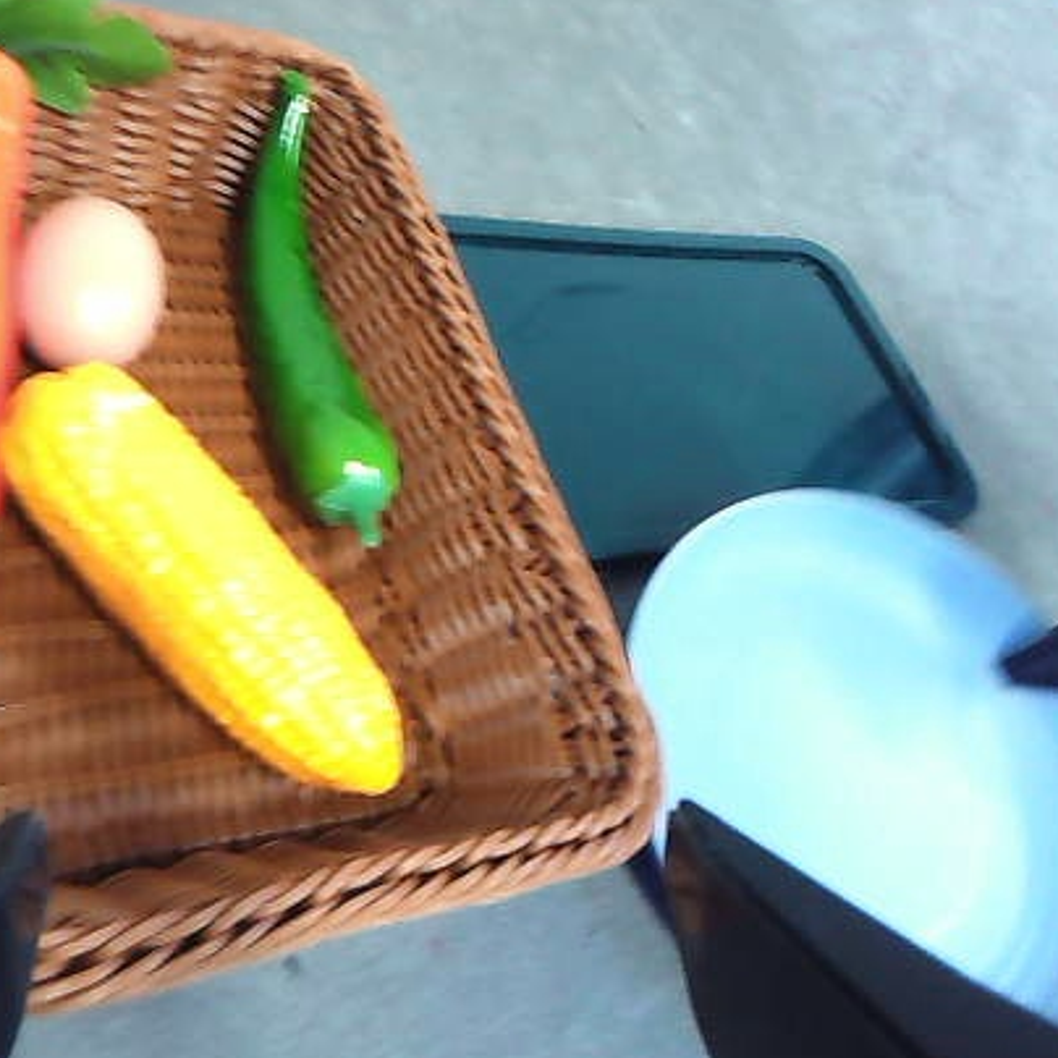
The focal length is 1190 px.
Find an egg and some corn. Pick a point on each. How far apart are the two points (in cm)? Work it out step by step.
Egg: at (92, 281), depth ~ 34.2 cm
Corn: at (197, 577), depth ~ 29.6 cm
Offset in the image plane ~ 9.2 cm
Depth offset = 34.2 - 29.6 = 4.6 cm
Total distance = sqrt(offset in the image plane**2 + depth offset**2) = sqrt(9.2**2 + 4.6**2) = 10.3 cm
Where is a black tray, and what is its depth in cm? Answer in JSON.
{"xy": [682, 370], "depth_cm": 51.4}
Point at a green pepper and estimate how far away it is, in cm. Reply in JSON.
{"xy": [302, 357], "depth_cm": 37.3}
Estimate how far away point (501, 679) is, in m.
0.344
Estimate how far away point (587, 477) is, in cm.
45.2
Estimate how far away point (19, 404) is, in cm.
30.9
